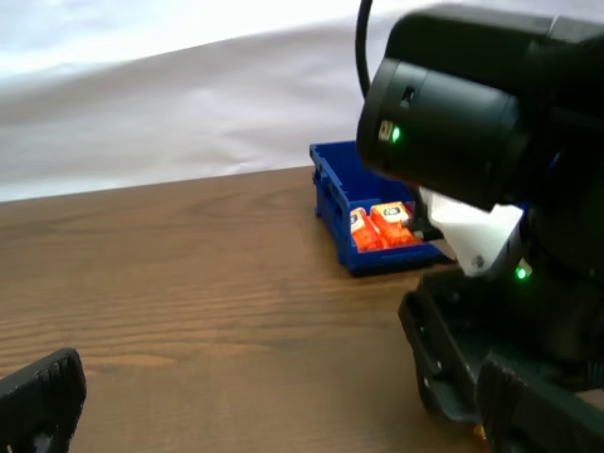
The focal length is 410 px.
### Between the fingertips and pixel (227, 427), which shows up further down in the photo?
pixel (227, 427)

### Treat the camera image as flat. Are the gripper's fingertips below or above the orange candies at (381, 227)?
below

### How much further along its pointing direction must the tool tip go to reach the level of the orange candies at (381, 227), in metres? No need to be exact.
about 0.30 m

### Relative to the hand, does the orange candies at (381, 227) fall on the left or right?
right

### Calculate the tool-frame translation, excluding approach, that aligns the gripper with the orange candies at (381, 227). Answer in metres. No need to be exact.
0.09 m to the right and 0.11 m down

